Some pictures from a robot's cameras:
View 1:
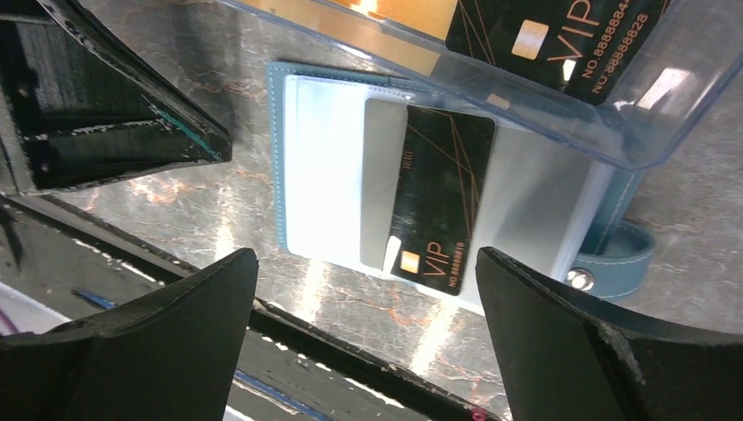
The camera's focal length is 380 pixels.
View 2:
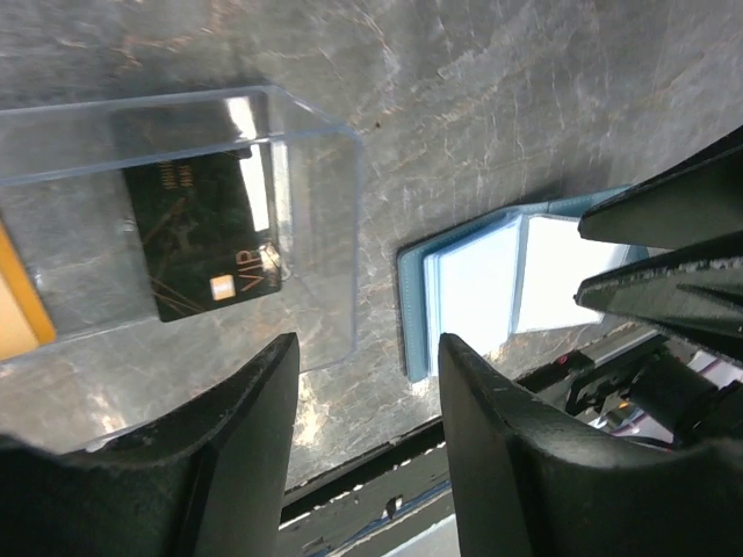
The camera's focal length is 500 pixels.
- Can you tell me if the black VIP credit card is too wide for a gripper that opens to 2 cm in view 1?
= Yep
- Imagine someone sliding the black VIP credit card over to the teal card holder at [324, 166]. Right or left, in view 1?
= left
